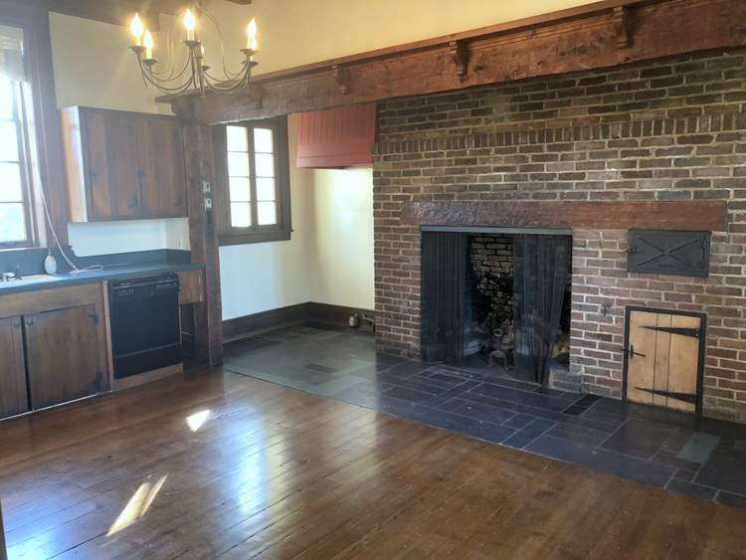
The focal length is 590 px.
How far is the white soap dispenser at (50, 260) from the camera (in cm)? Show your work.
Edge pixels: (50, 249), (50, 275)
Real size: about 20.1 cm
Size in pixels = 275 - 249 = 26 px
Distance from the camera = focal length * real size / size in pixels = 590 * 20.1 / 26 = 456.1 cm
